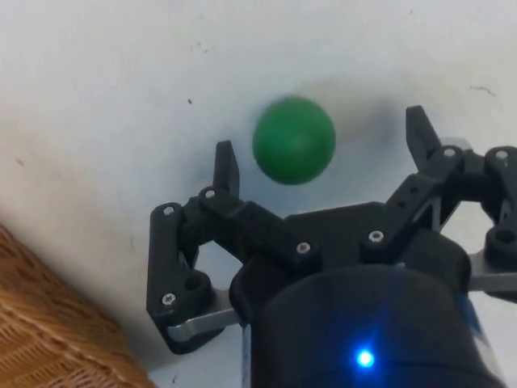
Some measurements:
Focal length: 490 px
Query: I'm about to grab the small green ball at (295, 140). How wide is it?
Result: 4.1 cm.
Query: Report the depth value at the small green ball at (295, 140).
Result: 23.2 cm.
